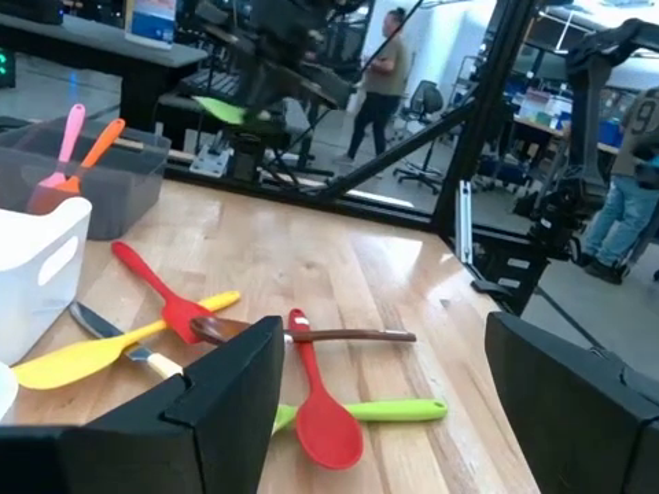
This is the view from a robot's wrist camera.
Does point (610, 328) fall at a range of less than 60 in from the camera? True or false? False.
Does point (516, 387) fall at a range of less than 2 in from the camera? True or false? False.
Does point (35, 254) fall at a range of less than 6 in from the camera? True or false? False.
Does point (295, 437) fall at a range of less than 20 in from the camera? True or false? True.
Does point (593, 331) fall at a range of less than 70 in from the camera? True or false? False.
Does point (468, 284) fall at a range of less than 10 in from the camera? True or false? False.
